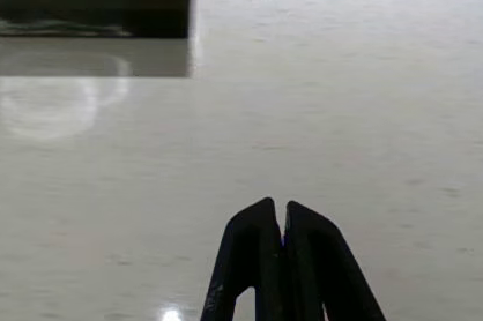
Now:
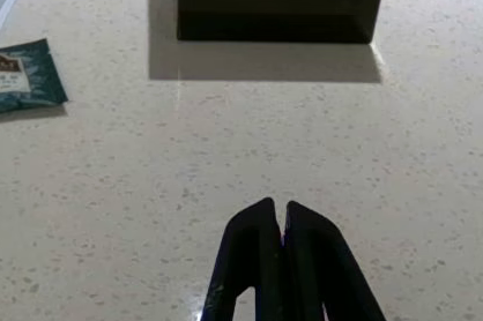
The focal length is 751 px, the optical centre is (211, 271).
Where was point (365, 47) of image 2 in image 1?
[184, 42]
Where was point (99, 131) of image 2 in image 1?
out of view
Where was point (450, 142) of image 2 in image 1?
[238, 137]
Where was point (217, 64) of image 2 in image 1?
[27, 59]
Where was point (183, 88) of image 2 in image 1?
out of view
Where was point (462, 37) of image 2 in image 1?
[291, 31]
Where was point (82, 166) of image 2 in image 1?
out of view
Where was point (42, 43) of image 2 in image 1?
out of view
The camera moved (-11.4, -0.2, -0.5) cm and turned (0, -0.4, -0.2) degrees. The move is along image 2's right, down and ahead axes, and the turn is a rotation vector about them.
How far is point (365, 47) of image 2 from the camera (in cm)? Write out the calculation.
In image 1: (184, 42)
Lens distortion: small
Without the rotation = (184, 42) rotated by (0, 0.4, 0.2) degrees = (190, 42)
Disparity in x = 190 - 365 = -175 px
Pixels from centre = 190 - 211 = -21 px
Depth = (focal length × move right - pixels from centre × move ahead) / disparity = (751 × (-11.4) - (-21) × (-0.5)) / (-175) = (-8561.4 - 10.5) / (-175) = -8571.9 / (-175) = 49.0 cm
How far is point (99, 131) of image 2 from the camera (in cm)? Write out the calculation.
In image 1: out of view, so can't triangulate
Depth by eye ≈ 40.4 cm
